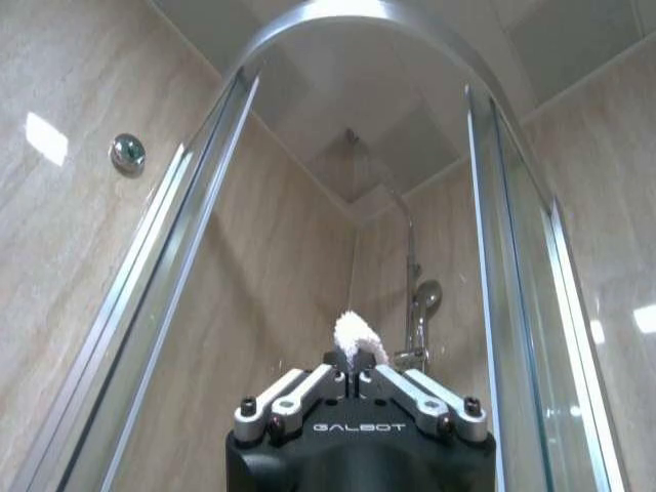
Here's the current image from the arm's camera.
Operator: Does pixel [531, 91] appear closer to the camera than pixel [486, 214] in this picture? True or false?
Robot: False.
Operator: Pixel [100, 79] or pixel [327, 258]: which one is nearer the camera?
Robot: Pixel [100, 79].
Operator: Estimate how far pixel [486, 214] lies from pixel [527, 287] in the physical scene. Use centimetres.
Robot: 12.4 centimeters.
